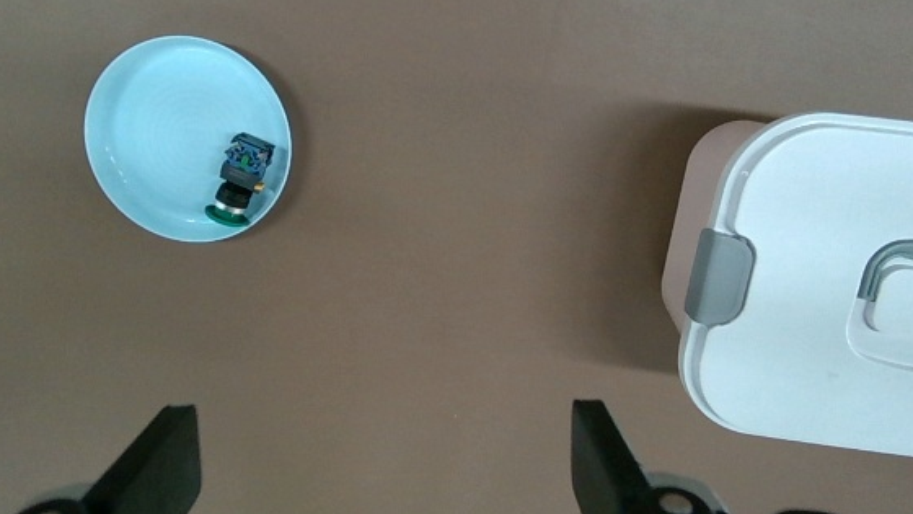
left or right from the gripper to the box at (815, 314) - Right
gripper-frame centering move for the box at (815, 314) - Right by 27.3cm; down by 5.6cm
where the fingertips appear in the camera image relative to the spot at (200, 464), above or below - Above
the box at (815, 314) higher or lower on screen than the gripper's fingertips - Higher
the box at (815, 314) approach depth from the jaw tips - 25.8cm
